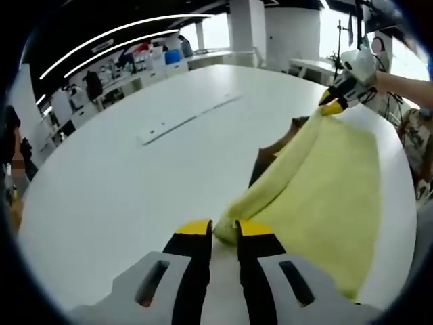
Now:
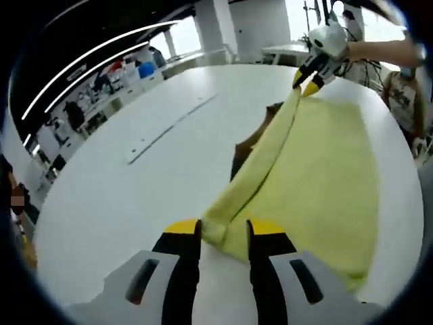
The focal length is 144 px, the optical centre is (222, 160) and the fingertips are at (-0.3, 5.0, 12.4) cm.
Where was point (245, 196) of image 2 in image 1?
[264, 201]
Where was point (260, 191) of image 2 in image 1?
[277, 199]
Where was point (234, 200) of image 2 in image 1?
[253, 203]
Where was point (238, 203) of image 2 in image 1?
[256, 207]
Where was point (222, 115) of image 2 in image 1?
[245, 117]
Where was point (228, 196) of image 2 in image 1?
[248, 198]
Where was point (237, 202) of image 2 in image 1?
[255, 206]
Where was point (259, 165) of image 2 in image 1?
[281, 174]
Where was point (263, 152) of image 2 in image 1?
[286, 162]
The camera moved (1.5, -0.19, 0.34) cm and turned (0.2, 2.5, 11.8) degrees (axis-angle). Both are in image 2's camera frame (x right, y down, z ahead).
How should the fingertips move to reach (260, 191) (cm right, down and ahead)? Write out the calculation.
In image 1: (277, 199)
Lens distortion: too large to triangulate
Estimated depth ≈ 15.1 cm
Right of the camera ≈ 4.2 cm
Down from the camera ≈ 3.3 cm
From the fingertips = (right, down, depth) - fingertips = (4.2, 3.3, 15.1) - (-0.3, 5.0, 12.4) = (4.5, -1.7, 2.7) cm
Between the fingers? no
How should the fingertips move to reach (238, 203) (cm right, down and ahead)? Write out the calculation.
In image 1: (256, 207)
Lens distortion: too large to triangulate
Estimated depth ≈ 13.5 cm
Right of the camera = (x - centre x) * depth / focal length = (238 - 222) * 13.5 / 144 = 1.5 cm
Down from the camera = (y - centre y) * depth / focal length = (203 - 160) * 13.5 / 144 = 4.0 cm
From the fingertips = (right, down, depth) - fingertips = (1.5, 4.0, 13.5) - (-0.3, 5.0, 12.4) = (1.8, -1.0, 1.1) cm
Between the fingers? maybe
